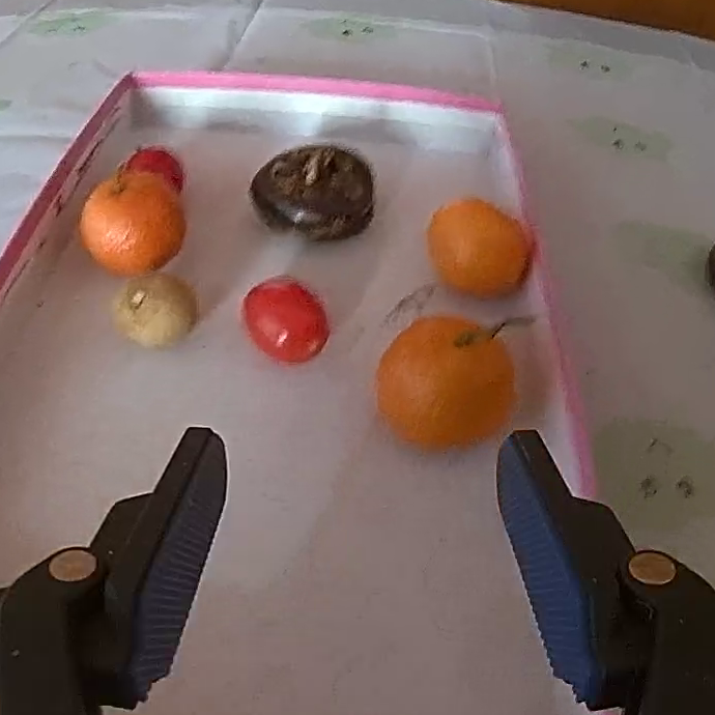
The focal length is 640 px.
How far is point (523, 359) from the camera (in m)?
0.22
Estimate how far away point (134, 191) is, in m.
0.22
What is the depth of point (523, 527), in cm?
9.7
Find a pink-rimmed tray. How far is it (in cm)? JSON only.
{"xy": [364, 571], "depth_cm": 16.3}
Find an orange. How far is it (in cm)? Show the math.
Pixel: (134, 223)
Edges: (95, 262), (170, 186)
Size in pixels = √((170 - 95)² + (262 - 186)²) = 107 px
Physical size ≈ 3.9 cm
Depth = focal length × physical size / size in pixels = 640 × 3.9 / 107 = 23.3 cm
